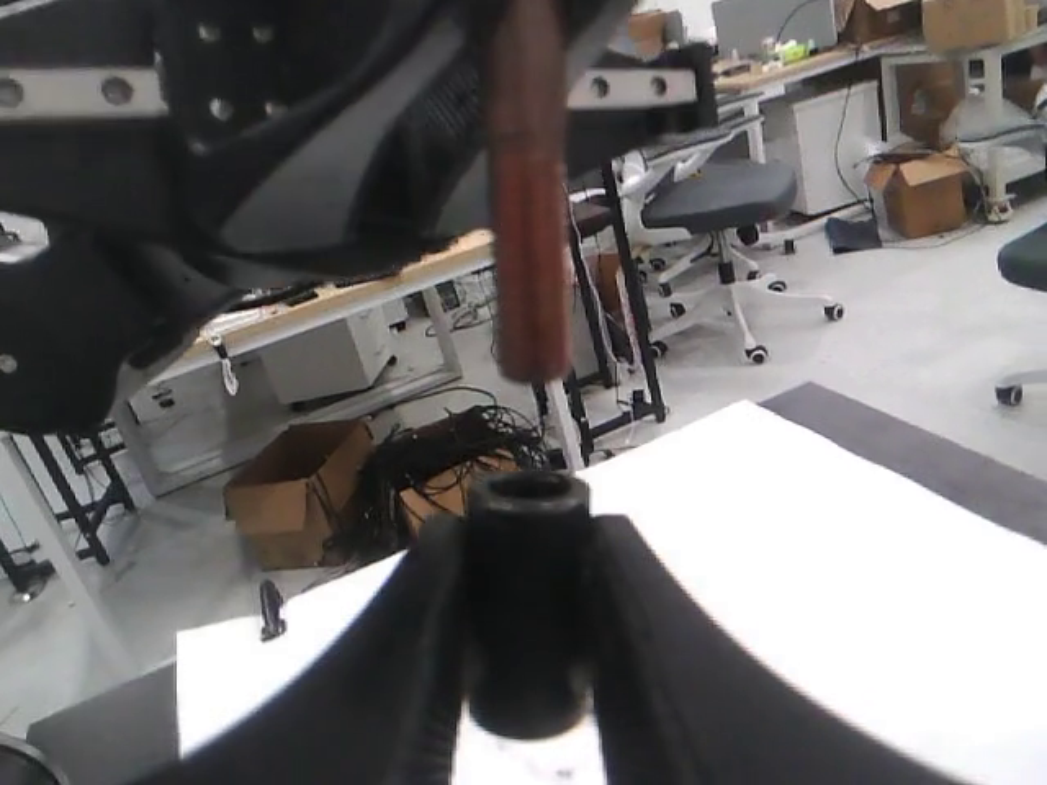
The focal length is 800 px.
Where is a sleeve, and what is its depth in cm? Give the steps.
Position in the image: (527, 630)
Edges: (527, 470), (527, 740)
Size in pixels = 740 - 470 = 270 px
True size ≈ 3.5 cm
Depth = focal length * true size / size in pixels = 800 * 3.5 / 270 = 10.4 cm
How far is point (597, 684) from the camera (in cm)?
10.4
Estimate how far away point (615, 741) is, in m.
0.095
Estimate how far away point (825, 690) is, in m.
0.496
